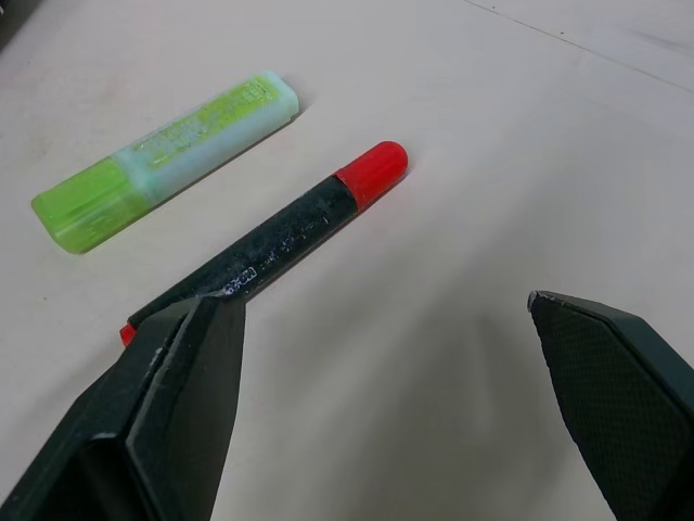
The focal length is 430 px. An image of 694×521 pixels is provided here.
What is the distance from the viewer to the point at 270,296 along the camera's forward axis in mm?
153

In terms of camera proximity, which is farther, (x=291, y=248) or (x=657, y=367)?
(x=291, y=248)

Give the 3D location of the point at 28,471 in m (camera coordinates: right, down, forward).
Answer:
(-0.039, 0.026, 0.053)

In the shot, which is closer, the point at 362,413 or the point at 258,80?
the point at 362,413

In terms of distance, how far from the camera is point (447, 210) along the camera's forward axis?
16.8 centimetres

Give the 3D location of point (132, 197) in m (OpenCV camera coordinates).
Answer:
(-0.077, -0.023, 0.157)

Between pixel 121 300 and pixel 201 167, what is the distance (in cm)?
5.8

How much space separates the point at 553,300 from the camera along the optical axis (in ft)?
0.303

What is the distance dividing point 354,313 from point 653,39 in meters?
0.222

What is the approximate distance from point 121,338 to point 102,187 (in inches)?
2.29

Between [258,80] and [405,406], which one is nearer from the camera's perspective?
[405,406]

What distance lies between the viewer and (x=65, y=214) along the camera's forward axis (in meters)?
0.147

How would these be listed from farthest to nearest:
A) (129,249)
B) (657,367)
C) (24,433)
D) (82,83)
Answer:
(82,83) > (129,249) > (24,433) > (657,367)

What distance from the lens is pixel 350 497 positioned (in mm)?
117

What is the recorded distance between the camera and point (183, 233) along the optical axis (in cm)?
16.4

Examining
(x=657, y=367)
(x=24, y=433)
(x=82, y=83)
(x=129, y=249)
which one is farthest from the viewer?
(x=82, y=83)

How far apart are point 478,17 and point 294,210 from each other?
0.542ft

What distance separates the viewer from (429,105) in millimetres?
194

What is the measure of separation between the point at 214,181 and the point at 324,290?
0.065 meters

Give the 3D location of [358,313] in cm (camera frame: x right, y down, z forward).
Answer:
(0.6, 1.8, 14.9)

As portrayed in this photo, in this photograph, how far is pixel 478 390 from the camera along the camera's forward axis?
13.2 cm

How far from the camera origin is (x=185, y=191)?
0.560ft

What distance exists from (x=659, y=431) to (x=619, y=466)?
1.2cm
